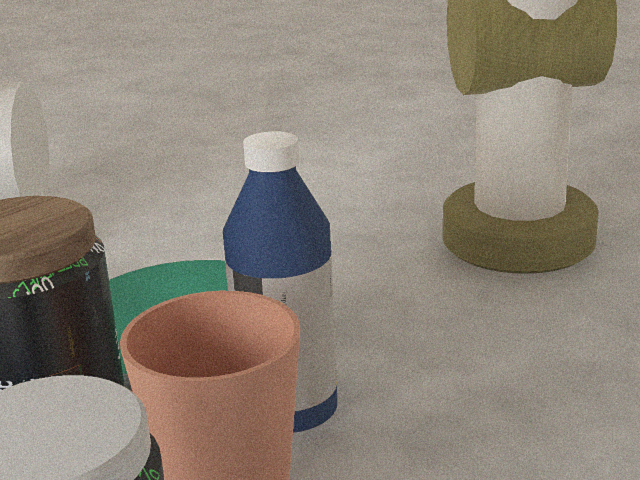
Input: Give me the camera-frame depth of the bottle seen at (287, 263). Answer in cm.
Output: approximately 54.6 centimetres
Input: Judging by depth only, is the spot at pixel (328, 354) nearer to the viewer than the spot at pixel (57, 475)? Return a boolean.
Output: false
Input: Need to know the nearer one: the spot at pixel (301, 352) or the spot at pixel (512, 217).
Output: the spot at pixel (301, 352)
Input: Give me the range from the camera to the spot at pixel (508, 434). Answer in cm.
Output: approximately 58.1 centimetres
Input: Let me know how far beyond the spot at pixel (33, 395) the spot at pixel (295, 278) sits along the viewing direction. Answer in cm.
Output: approximately 17.7 centimetres
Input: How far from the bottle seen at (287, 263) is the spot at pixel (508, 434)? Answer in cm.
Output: approximately 16.6 centimetres
